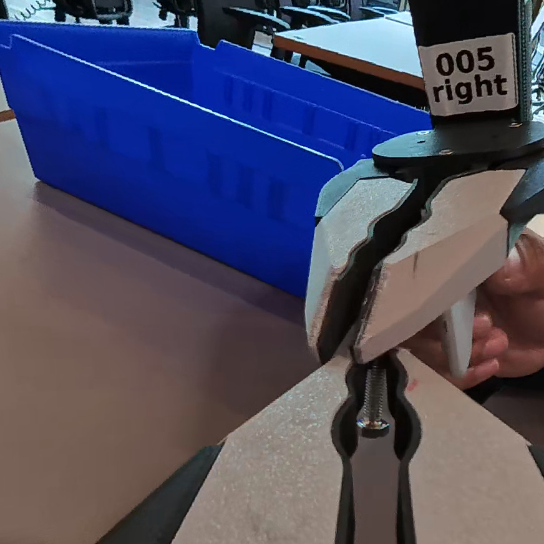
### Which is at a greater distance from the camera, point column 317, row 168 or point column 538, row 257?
Looks like point column 317, row 168.

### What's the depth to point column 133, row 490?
21.2 centimetres from the camera.

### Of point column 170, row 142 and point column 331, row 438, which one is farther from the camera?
Point column 170, row 142, it's more distant.

